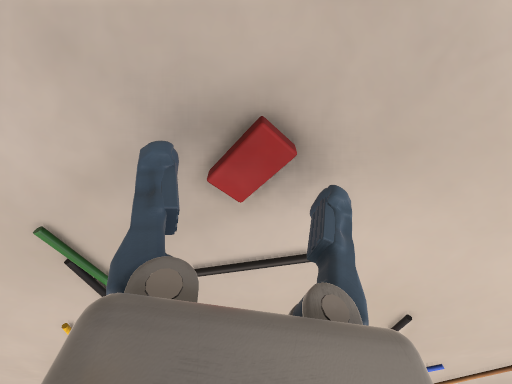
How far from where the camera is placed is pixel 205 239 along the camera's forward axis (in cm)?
19.2

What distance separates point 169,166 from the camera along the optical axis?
0.10 metres

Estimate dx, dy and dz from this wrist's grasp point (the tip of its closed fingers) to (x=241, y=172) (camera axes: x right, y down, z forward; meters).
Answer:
(-0.006, -0.005, 0.013)

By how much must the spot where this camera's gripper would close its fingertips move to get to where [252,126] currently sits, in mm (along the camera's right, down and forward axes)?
(1, -29, 3)

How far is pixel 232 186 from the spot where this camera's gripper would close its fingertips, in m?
0.02

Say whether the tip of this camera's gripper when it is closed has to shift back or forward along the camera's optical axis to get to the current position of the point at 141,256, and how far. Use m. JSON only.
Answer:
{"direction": "back", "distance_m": 0.056}

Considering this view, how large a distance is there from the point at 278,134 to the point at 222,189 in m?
0.05

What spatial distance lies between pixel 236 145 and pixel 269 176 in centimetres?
2.6

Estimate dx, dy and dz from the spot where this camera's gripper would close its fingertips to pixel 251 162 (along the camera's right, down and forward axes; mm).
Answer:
(0, -11, 8)

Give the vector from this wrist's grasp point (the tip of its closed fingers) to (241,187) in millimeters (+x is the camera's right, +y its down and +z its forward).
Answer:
(-6, 3, 20)

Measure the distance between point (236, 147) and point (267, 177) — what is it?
2.6cm

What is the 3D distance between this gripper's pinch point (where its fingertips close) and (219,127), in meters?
0.04

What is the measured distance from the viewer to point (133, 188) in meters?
0.16

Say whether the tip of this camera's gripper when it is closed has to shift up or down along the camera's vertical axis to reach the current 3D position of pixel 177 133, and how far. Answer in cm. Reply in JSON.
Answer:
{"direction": "up", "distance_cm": 2.7}

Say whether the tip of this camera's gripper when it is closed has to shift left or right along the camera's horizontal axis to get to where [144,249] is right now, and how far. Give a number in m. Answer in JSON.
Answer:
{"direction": "left", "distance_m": 0.030}

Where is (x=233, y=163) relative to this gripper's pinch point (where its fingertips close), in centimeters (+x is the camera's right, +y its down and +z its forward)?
(-1.0, -1.0, 0.9)

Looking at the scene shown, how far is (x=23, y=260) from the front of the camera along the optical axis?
209 millimetres

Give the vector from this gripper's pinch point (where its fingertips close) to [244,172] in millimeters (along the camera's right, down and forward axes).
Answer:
(-4, -5, 13)

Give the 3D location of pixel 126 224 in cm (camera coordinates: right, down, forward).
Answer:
(-10.0, 2.5, 18.0)

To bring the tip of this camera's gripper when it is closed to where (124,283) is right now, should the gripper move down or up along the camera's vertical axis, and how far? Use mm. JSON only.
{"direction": "down", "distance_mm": 30}
